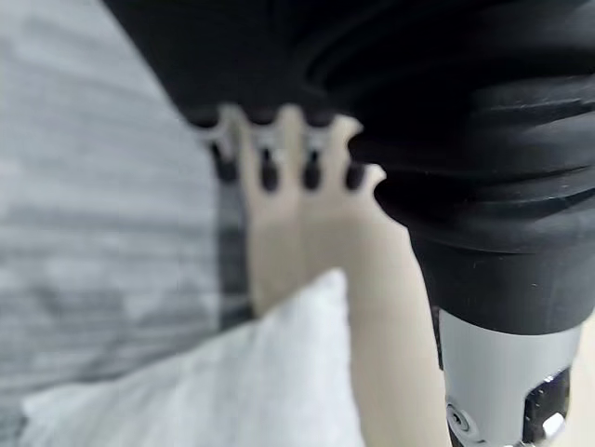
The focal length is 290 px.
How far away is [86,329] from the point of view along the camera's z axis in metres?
0.40

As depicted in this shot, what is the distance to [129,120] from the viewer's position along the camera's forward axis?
1.790 feet

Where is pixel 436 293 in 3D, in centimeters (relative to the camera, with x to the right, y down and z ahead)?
(3.9, 1.6, 8.5)

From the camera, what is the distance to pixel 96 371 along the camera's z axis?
1.277 feet

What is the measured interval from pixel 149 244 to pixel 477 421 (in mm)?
510

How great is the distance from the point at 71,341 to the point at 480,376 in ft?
1.57

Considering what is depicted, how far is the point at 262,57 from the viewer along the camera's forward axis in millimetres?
72

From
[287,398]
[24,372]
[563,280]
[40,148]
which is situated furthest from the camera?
[40,148]

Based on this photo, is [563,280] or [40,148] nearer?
[563,280]

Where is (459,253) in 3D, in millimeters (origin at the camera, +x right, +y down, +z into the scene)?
(38, 3, 71)

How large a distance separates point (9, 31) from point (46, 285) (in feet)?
1.45

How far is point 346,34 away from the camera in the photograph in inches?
2.38

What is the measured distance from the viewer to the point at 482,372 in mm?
85

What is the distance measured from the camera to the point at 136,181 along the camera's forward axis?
514mm

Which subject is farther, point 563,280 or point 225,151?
point 225,151

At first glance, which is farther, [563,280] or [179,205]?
[179,205]

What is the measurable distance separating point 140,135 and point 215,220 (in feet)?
0.67

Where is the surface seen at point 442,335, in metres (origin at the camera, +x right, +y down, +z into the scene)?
(0.044, 0.030, 0.092)

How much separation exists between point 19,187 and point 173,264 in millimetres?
233

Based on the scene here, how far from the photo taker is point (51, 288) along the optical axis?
1.299 ft

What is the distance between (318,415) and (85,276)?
0.40 metres

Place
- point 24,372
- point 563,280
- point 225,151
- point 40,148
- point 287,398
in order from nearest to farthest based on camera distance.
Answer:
point 563,280 < point 225,151 < point 287,398 < point 24,372 < point 40,148

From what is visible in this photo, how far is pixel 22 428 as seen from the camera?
31.9cm
